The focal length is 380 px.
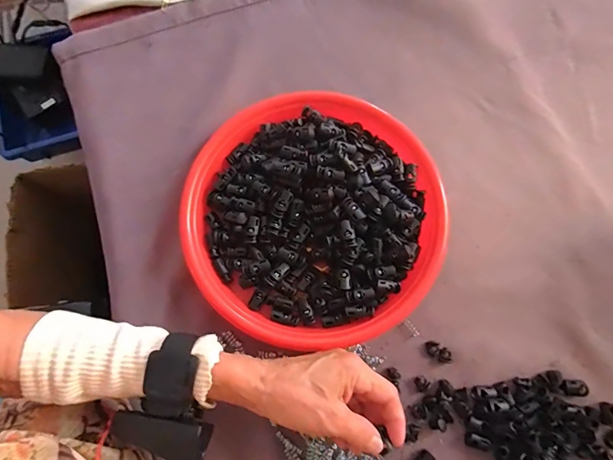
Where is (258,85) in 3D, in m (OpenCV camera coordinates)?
(-0.053, -0.160, 0.424)

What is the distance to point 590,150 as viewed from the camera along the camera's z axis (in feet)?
1.352

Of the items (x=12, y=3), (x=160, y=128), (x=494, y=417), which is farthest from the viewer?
(x=12, y=3)

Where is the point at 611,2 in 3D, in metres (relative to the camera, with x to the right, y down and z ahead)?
(0.364, -0.272, 0.461)

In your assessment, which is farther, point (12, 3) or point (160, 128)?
point (12, 3)

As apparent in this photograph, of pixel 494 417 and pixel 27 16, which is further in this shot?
pixel 27 16

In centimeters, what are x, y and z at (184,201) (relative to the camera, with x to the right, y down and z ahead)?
(-12.2, -2.9, 38.3)

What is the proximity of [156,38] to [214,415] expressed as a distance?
42.0cm

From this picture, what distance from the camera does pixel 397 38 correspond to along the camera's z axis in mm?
444

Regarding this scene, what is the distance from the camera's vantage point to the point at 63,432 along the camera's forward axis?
306mm

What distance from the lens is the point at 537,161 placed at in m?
0.412

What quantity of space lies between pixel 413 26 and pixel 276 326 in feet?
1.214

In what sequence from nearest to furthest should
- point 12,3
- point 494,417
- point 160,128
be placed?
point 494,417 < point 160,128 < point 12,3

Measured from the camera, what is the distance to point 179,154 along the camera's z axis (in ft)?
1.371

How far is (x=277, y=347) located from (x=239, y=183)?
0.164 metres

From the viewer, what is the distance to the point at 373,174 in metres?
0.386

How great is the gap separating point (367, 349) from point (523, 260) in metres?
0.181

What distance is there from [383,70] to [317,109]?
94 mm

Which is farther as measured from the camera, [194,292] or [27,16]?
[27,16]

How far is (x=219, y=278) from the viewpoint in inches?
15.03

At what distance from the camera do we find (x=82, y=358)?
10.78 inches

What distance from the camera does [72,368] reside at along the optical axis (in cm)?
27.1

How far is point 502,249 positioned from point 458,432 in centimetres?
18.0
